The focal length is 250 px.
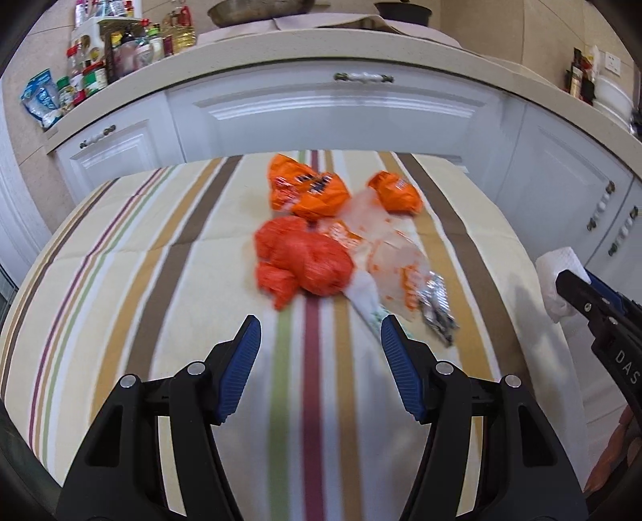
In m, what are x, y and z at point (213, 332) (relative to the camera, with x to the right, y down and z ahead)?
(-0.081, 0.055, 0.166)

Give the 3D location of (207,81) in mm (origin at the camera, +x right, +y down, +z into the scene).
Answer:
(-220, -340, 345)

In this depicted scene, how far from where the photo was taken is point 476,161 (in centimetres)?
56.4

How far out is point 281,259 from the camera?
0.175 meters

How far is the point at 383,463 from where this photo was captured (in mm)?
103

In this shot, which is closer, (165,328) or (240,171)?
(165,328)

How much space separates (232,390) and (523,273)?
26.7cm

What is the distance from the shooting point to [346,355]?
15.4 centimetres

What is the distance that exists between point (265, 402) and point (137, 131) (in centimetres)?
56.4

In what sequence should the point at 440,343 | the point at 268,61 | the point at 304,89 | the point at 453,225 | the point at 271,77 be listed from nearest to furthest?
the point at 440,343, the point at 453,225, the point at 268,61, the point at 271,77, the point at 304,89

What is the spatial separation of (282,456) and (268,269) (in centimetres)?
13.0

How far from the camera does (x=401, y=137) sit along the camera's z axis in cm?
50.0

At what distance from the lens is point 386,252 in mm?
175

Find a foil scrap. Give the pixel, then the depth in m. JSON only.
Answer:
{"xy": [437, 309], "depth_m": 0.155}

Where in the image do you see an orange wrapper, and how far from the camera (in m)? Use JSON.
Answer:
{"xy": [307, 192], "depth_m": 0.229}

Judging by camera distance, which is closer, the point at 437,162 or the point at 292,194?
the point at 292,194

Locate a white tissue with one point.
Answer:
[558,265]

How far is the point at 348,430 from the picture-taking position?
120 millimetres

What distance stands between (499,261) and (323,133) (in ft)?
1.371

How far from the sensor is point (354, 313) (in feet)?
0.577
